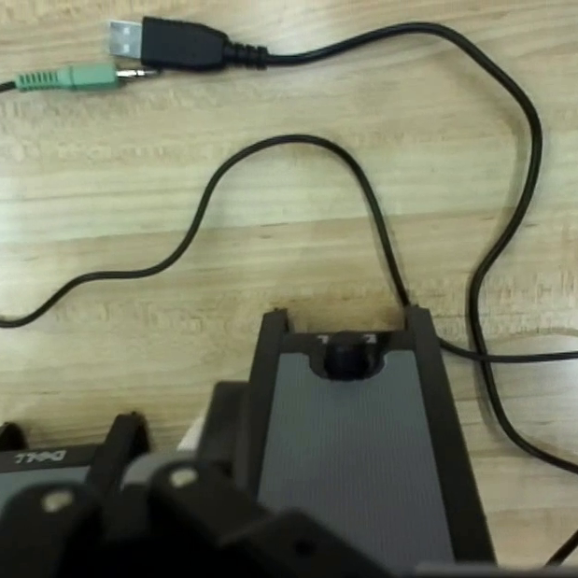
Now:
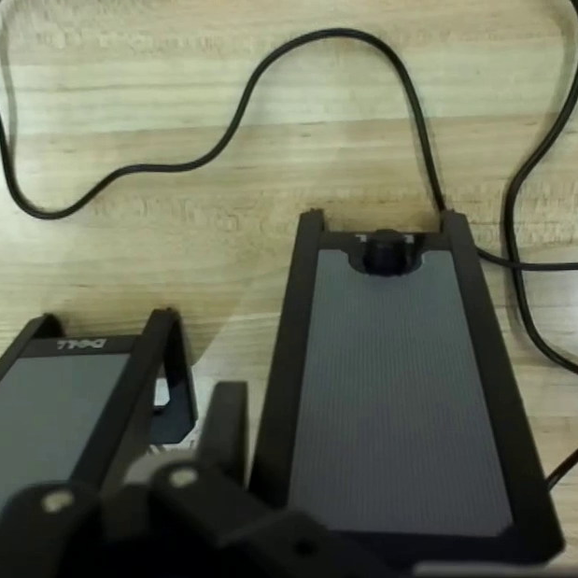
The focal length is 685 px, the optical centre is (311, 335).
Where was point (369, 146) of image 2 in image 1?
[330, 245]
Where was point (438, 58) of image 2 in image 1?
[393, 159]
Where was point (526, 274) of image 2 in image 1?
[495, 366]
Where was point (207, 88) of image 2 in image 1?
[166, 194]
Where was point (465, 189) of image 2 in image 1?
[428, 283]
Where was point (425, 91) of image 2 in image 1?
[382, 191]
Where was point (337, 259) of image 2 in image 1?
[298, 362]
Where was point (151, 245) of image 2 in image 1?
[114, 349]
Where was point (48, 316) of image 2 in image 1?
[9, 424]
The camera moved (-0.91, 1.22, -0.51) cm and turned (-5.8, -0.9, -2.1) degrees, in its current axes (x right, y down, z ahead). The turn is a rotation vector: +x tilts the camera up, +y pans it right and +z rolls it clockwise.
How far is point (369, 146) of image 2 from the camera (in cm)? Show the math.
Match in image 1: (330, 245)
Lens distortion: small
With the camera's turn undone = (330, 245) rotated by (5.8, 0.9, 2.1) degrees = (346, 174)
Disparity in y = 174 - 146 = 28 px
Pixels from centre = 174 - 335 = -161 px
Depth = (focal length * move down - pixels from centre * move ahead) / disparity = (685 * 1.22 - (-161) * (-0.51)) / 28 = (835.7 - 82.11) / 28 = 753.59 / 28 = 26.9 cm
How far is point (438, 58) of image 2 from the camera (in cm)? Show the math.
Match in image 1: (393, 159)
Lens distortion: small
With the camera's turn undone = (393, 159) rotated by (5.8, 0.9, 2.1) degrees = (415, 86)
Disparity in y = 86 - 58 = 28 px
Pixels from centre = 86 - 335 = -249 px
Depth = (focal length * move down - pixels from centre * move ahead) / disparity = (685 * 1.22 - (-249) * (-0.51)) / 28 = (835.7 - 126.99) / 28 = 708.71 / 28 = 25.3 cm
